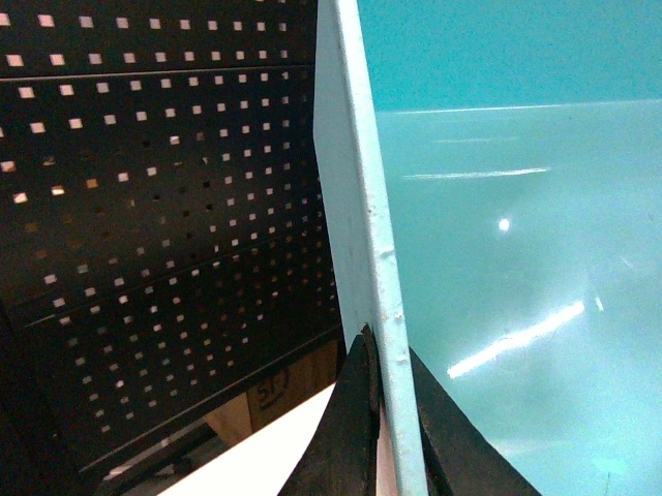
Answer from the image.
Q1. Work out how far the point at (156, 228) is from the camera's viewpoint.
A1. 56.4 centimeters

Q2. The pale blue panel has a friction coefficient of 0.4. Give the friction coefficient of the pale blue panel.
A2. 0.4

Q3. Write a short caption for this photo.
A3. Glossy blue panel beside dark perforated panels

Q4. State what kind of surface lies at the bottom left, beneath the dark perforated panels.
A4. A bright white surface

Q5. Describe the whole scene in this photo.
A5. A pale blue, glossy panel seen close up fills the right side, with its edge running down the middle of the view. To the left are dark panels dotted with rows of small square holes, with a bright white surface and a piece of brown material below them. Dark, pointed gripper parts reach in from the bottom.

